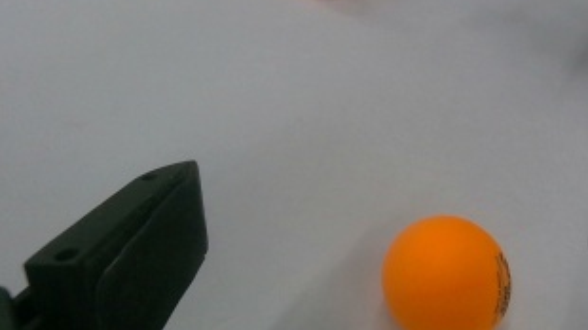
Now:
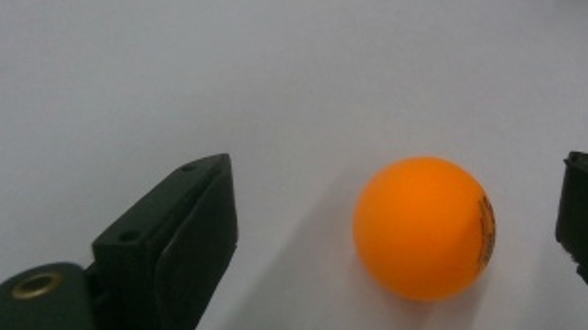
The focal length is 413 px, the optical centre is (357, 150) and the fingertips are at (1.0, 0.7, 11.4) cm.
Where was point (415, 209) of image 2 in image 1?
[438, 260]
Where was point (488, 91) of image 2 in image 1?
[504, 158]
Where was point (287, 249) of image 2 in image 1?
[314, 297]
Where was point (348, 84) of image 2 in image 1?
[373, 147]
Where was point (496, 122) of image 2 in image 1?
[511, 186]
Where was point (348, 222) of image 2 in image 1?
[372, 275]
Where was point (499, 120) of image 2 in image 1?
[515, 185]
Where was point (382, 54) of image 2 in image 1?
[405, 120]
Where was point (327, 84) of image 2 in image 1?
[354, 147]
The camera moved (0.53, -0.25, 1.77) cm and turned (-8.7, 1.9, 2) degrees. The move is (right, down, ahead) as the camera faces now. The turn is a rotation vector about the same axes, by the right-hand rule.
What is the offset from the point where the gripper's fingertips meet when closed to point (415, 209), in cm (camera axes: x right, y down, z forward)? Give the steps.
Same point in image 1: (438, 260)
Lens distortion: small
With the camera's turn undone = (438, 260) rotated by (8.7, -1.9, -2) degrees = (424, 192)
Disparity in y = 192 − 209 = -17 px
Pixels from centre = 192 − 150 = 42 px
Depth = (focal length × move down − pixels from centre × move ahead) ÷ disparity = (413 × (-0.25) − 42 × 1.77) ÷ (-17) = (-103.25 − 74.34) ÷ (-17) = -177.59 ÷ (-17) = 10.4 cm
Right of the camera = (x − centre x) × depth ÷ focal length = (415 − 357) × 10.4 ÷ 413 = 1.5 cm
Down from the camera = (y − centre y) × depth ÷ focal length = (209 − 150) × 10.4 ÷ 413 = 1.5 cm
Offset = (right, down, depth) − fingertips = (1.5, 1.5, 10.4) − (1.0, 0.7, 11.4) = (0.5, 0.8, -1.0) cm
Is that point where the fingertips would close? yes
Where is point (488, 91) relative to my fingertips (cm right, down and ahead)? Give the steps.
Same point in image 1: (504, 158)
Lens distortion: small
With the camera's turn undone = (504, 158) rotated by (8.7, -1.9, -2) degrees = (489, 90)
Disparity in x = 489 − 488 = 1 px, too small to triangulate
Depth by eye ≈ 19.8 cm
Right of the camera = (x − centre x) × depth ÷ focal length = (488 − 357) × 19.8 ÷ 413 = 6.3 cm
Down from the camera = (y − centre y) × depth ÷ focal length = (91 − 150) × 19.8 ÷ 413 = -2.8 cm
Offset = (right, down, depth) − fingertips = (6.3, -2.8, 19.8) − (1.0, 0.7, 11.4) = (5.3, -3.5, 8.4) cm
Is that point where the fingertips would close? no
